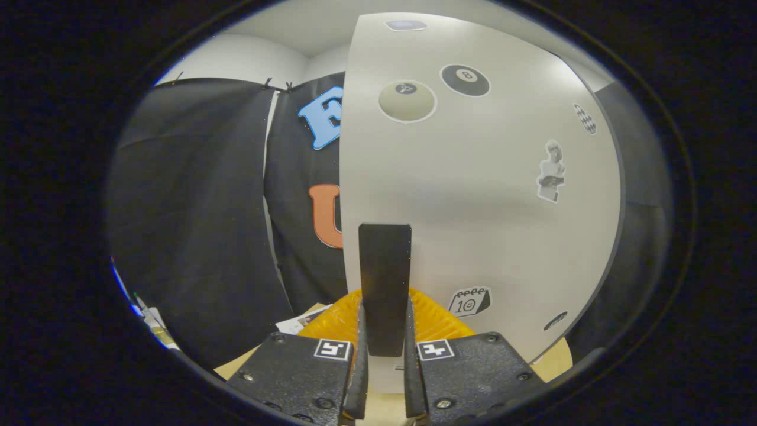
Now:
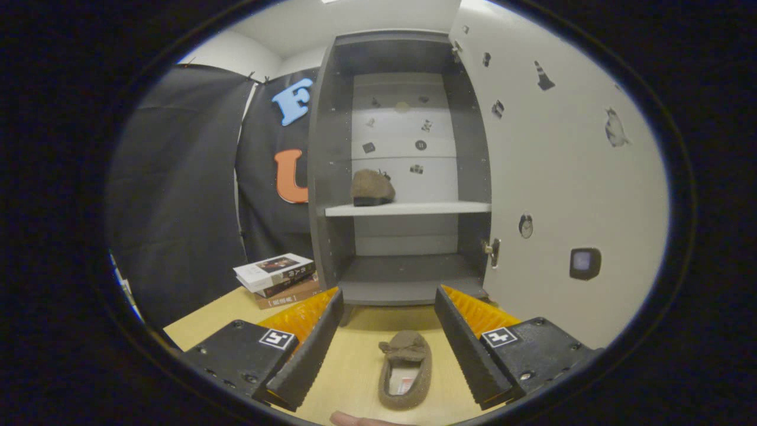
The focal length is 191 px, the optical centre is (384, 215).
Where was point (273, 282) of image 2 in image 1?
hidden
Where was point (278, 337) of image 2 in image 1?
on the gripper
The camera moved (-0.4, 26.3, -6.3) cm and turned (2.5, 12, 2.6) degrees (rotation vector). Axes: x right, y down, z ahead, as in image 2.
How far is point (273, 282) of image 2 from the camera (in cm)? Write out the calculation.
In image 1: hidden, so can't triangulate
Estimated depth ~ 49.1 cm
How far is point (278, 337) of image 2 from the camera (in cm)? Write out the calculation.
In image 1: it moves with the camera, so can't triangulate
Estimated depth ~ 6.2 cm
